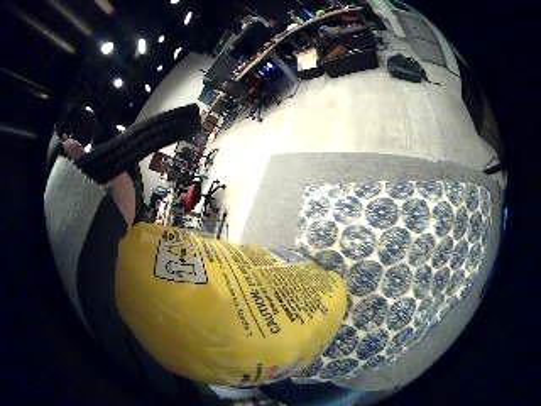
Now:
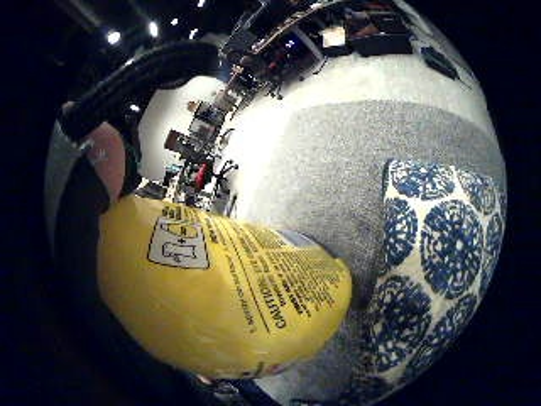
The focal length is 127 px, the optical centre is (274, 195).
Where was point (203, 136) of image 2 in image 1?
[188, 157]
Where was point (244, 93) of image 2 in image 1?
[225, 114]
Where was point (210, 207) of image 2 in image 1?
[200, 225]
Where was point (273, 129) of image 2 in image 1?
[255, 150]
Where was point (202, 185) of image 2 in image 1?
[192, 206]
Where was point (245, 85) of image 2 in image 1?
[227, 106]
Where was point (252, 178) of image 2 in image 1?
[240, 196]
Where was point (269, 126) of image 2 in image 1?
[252, 147]
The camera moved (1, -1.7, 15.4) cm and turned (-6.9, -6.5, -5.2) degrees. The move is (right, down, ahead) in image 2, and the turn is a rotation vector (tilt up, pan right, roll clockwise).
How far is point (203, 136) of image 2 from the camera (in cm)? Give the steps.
In image 1: (188, 157)
Lens distortion: too large to triangulate
Estimated depth ≈ 380.5 cm
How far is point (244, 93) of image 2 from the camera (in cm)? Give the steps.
In image 1: (225, 114)
Lens distortion: too large to triangulate
Estimated depth ≈ 314.0 cm
